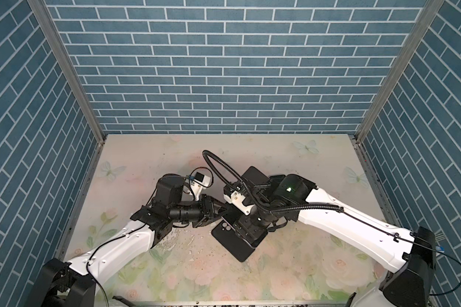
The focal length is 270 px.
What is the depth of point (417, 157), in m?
0.91
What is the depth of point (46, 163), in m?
0.88
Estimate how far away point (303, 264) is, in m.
0.88
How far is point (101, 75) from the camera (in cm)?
103.1
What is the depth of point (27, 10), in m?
0.82
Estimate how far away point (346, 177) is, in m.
1.11
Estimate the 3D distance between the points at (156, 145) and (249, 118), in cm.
43.0
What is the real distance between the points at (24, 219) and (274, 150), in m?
0.93
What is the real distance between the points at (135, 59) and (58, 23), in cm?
25.3
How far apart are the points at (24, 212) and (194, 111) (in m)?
0.69
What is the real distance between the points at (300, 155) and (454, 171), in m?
0.51
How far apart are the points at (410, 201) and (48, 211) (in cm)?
123.2
